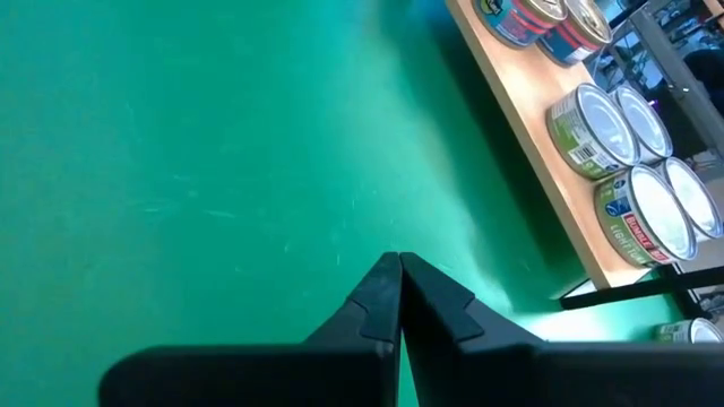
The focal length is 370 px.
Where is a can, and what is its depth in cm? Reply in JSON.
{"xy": [697, 202], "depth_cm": 34.7}
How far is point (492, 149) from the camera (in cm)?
35.2
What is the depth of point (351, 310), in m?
0.069
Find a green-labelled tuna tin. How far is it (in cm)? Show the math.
Pixel: (594, 140)
Edges: (568, 93), (612, 173)
Span in pixels = √((612 − 568)² + (173 − 93)²) = 91 px
True span ≈ 7.7 cm
Depth = focal length × true span ÷ span in pixels = 370 × 7.7 ÷ 91 = 31.3 cm
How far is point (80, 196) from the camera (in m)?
0.167
